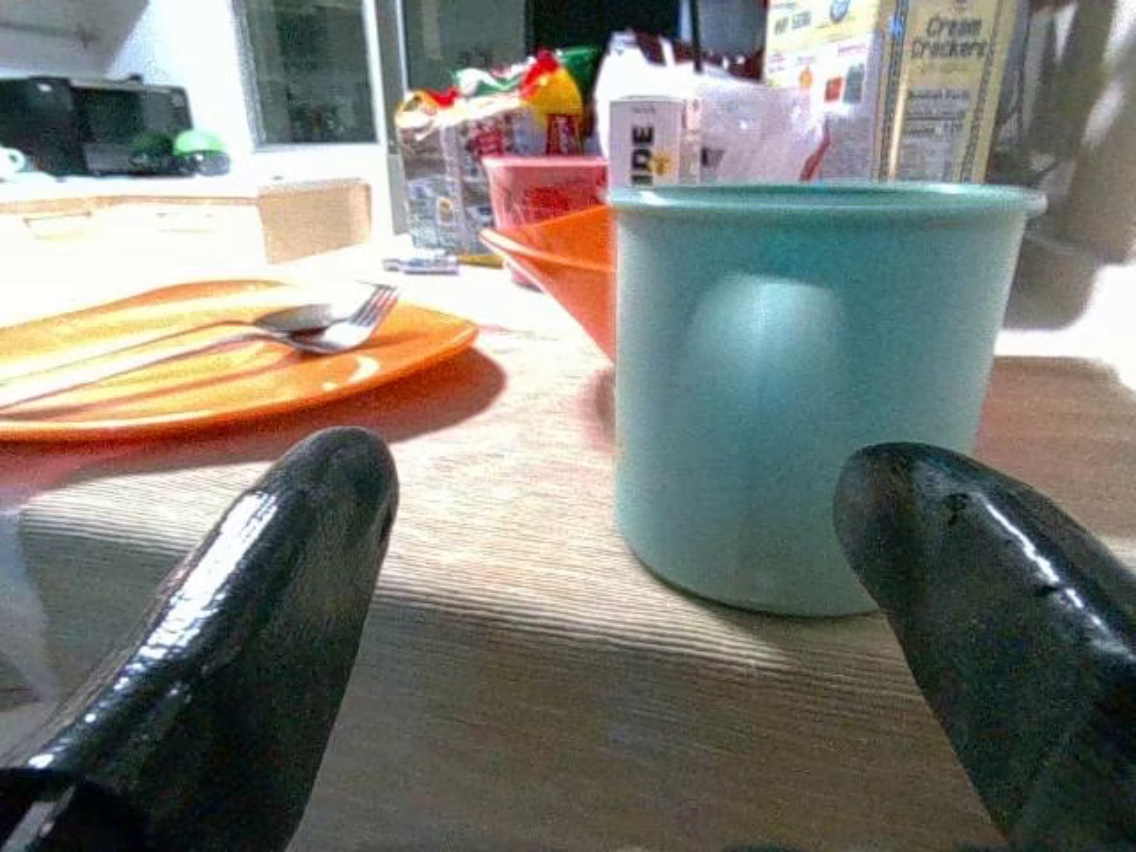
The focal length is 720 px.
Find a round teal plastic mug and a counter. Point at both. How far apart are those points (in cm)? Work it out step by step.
Round teal plastic mug: pixel (820, 380), depth ≈ 11.3 cm
Counter: pixel (535, 712), depth ≈ 14.5 cm
Offset across the image ≈ 8.0 cm
Depth offset = 14.5 - 11.3 = 3.2 cm
Straight-line distance = √(offset across the image² + depth offset²) = √(8.0² + 3.2²) = 8.6 cm
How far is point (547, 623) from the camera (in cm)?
13.9
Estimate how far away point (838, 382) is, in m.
0.113
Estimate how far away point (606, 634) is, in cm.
13.6
